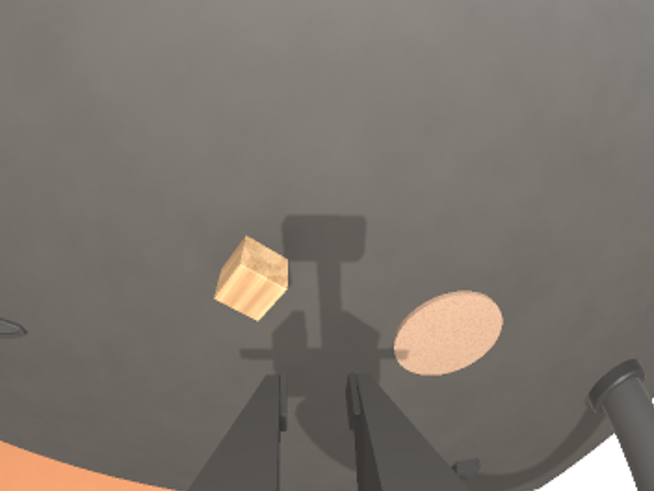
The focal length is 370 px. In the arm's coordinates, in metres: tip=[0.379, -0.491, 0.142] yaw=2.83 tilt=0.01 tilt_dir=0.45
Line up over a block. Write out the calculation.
Block: at (253, 279)
Going straight down, the gripper lands at: (308, 225)
Error right in the picture ≈ -0.030 m
Error up in the picture ≈ -0.017 m
Picture right, in the arm's axes = (cos(yaw), sin(yaw)) = (cos(2.83), sin(2.83)) = (-0.952, 0.307)
Picture up, in the arm's axes = (-sin(yaw), cos(yaw)) = (-0.307, -0.952)
Move = error right × picture right + error up × picture up = -0.030 × (-0.952, 0.307) + (-0.017) × (-0.307, -0.952) = (0.034, 0.007) m
Goal = tip + move = (0.379, -0.491) + (0.034, 0.007) = (0.413, -0.484) m
Length of the move = √(0.034² + 0.007²) = 0.035 m
Lined up to begin with (within 0.02 m)? 0.035 ≥ 0.02, so no
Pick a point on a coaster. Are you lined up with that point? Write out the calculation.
Coaster: at (448, 333)
Going straight down, the gripper lands at: (308, 225)
Error right in the picture ≈ 0.114 m
Error up in the picture ≈ -0.088 m
Picture right, in the arm's axes = (cos(yaw), sin(yaw)) = (cos(2.83), sin(2.83)) = (-0.952, 0.307)
Picture up, in the arm's axes = (-sin(yaw), cos(yaw)) = (-0.307, -0.952)
Move = error right × picture right + error up × picture up = 0.114 × (-0.952, 0.307) + (-0.088) × (-0.307, -0.952) = (-0.082, 0.119) m
Goal = tip + move = (0.379, -0.491) + (-0.082, 0.119) = (0.297, -0.372) m
Length of the move = √((-0.082)² + 0.119²) = 0.145 m
Lined up (within 0.02 m)? 0.145 ≥ 0.02, so no
